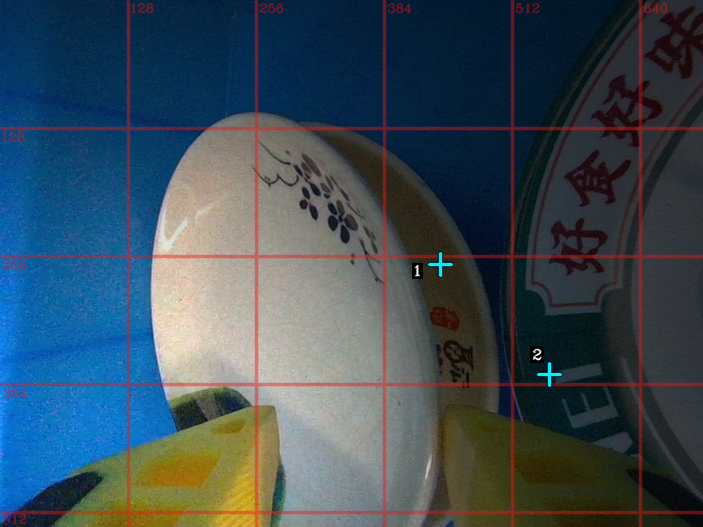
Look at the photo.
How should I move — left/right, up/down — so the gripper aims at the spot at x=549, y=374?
Right: 1.8 in, up: 0.2 in
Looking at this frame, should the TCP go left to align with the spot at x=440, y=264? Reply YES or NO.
NO
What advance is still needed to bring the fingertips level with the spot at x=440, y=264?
1.7 in
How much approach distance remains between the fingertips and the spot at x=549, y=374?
0.5 in
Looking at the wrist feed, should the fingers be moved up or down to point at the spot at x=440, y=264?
Up
